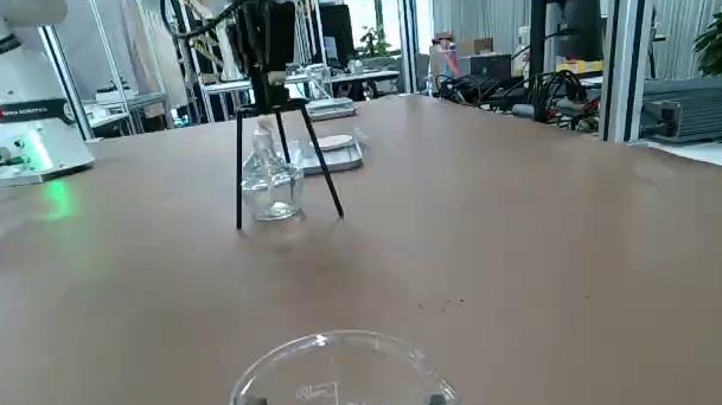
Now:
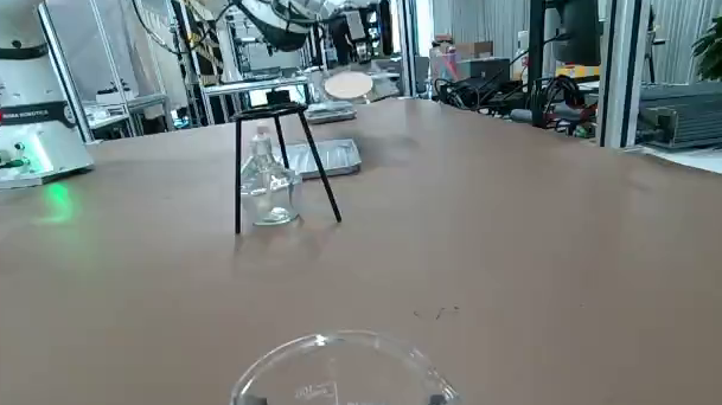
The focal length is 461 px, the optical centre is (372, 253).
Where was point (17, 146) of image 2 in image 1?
[16, 143]
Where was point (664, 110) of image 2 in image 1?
[668, 104]
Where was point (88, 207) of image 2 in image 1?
[88, 204]
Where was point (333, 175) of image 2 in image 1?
[335, 171]
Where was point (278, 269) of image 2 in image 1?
[280, 263]
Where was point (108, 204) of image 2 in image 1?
[108, 200]
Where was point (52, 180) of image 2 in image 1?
[52, 178]
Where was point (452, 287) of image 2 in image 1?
[456, 280]
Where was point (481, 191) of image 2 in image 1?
[484, 185]
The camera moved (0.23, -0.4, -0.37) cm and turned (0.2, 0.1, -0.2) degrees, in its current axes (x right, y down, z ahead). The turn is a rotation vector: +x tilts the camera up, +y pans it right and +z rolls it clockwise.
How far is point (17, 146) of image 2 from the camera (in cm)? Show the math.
In image 1: (16, 143)
Lens distortion: small
Without the rotation = (16, 143) rotated by (-0.2, -0.1, 0.2) degrees = (15, 143)
Shift in y = 143 - 146 = -3 px, too small to triangulate
Depth ≈ 91.7 cm
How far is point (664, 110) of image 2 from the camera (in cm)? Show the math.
In image 1: (668, 104)
Lens distortion: small
Without the rotation = (668, 104) rotated by (-0.2, -0.1, 0.2) degrees = (667, 107)
Shift in x = 667 - 664 = 3 px, too small to triangulate
Depth ≈ 67.2 cm
